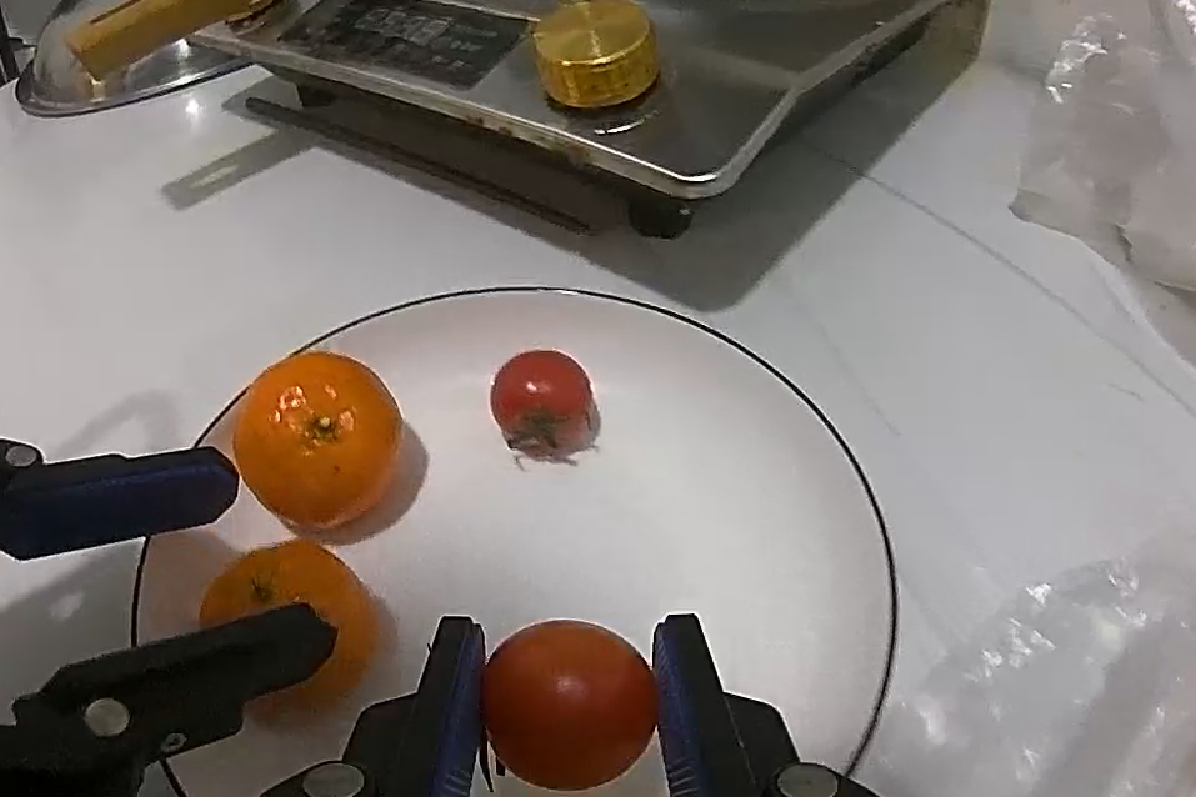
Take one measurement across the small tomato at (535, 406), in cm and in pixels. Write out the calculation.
Physical size ≈ 2.8 cm
Edges: (492, 416), (593, 393)
Size in pixels = √((593 − 492)² + (416 − 393)²) = 104 px
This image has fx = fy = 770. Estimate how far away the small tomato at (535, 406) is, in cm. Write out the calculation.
Depth = focal length × physical size / size in pixels = 770 × 2.8 / 104 = 20.7 cm
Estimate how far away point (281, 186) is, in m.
0.332
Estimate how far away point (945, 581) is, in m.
0.194
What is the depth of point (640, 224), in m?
0.296
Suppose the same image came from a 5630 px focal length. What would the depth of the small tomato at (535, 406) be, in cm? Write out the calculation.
Depth = focal length × physical size / size in pixels = 5630 × 2.8 / 104 = 151.6 cm
